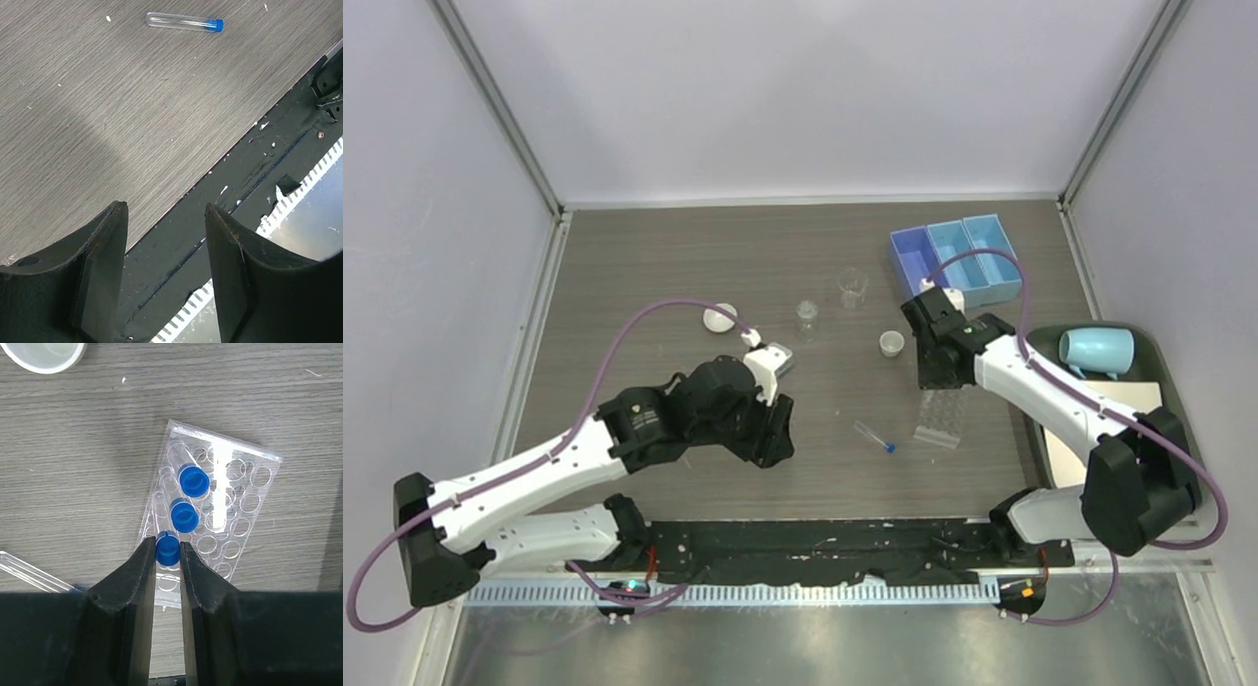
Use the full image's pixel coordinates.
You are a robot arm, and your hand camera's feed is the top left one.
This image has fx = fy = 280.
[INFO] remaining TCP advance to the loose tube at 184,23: 23 cm
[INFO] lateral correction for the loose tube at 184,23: right
